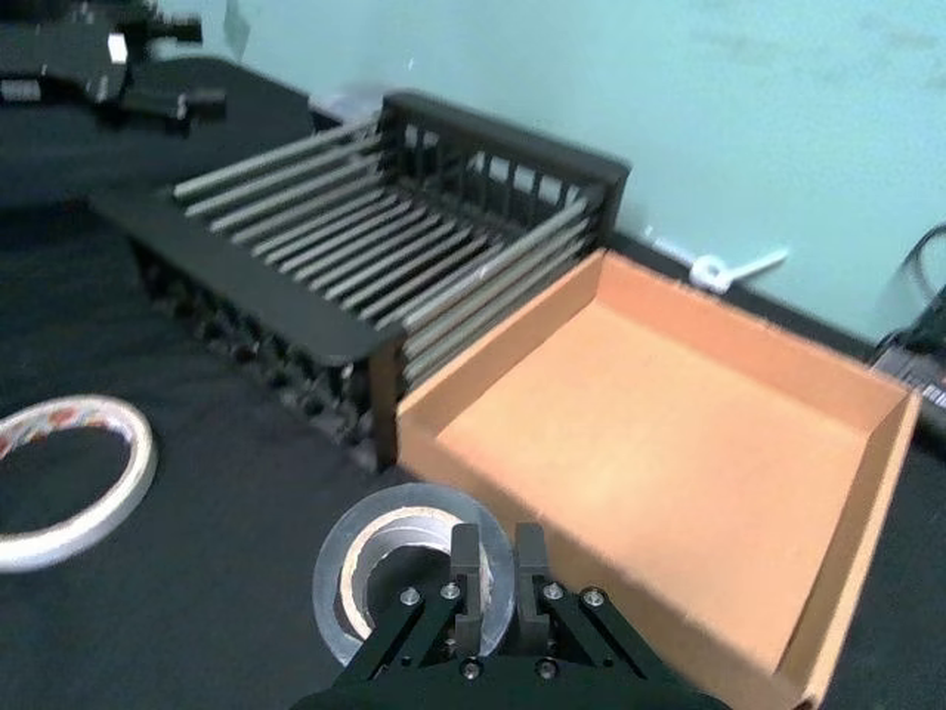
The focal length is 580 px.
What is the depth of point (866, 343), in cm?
40.0
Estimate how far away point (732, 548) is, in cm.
28.0
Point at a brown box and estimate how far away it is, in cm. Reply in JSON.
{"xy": [704, 462], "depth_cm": 31.9}
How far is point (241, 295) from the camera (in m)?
0.264
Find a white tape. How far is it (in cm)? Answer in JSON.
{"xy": [45, 548], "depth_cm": 25.0}
